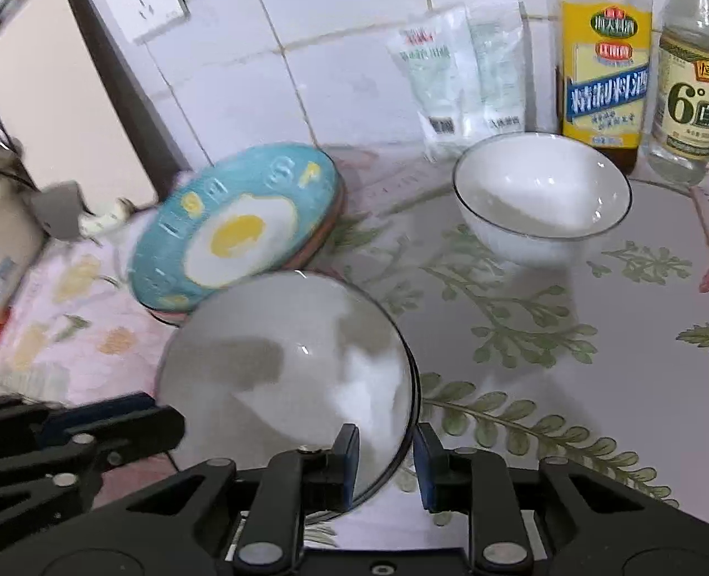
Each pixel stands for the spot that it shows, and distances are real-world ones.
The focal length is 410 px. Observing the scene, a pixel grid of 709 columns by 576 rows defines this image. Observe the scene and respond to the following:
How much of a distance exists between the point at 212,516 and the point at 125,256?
0.460 meters

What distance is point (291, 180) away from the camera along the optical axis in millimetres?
375

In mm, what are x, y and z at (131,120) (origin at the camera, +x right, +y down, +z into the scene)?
(-272, -211, 423)

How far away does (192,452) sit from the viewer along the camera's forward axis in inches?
6.09

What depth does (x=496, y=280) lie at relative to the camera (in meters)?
0.273

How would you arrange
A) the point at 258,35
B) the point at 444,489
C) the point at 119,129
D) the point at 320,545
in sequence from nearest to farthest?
1. the point at 444,489
2. the point at 320,545
3. the point at 258,35
4. the point at 119,129

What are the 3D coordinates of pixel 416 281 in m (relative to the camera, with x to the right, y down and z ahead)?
(0.044, -0.005, 0.291)

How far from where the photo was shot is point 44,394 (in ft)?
1.128

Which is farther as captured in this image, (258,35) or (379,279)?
(258,35)

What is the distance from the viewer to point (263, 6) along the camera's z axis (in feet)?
1.069

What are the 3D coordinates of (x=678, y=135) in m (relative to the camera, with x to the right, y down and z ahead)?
(0.273, -0.145, 0.258)

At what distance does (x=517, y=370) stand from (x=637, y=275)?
0.121 meters

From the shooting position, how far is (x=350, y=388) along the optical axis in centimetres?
16.4

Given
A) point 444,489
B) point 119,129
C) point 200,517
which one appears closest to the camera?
point 200,517

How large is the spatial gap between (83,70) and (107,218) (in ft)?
0.689

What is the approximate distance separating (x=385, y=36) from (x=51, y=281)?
1.740 ft

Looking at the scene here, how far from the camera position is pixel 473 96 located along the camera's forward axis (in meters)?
0.317

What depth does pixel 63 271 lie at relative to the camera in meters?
0.484

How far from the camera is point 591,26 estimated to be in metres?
0.220

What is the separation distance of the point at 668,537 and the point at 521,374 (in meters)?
0.186

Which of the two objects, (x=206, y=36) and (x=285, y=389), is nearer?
(x=285, y=389)

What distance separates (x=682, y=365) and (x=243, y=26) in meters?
0.467

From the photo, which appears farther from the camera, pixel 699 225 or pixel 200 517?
pixel 699 225
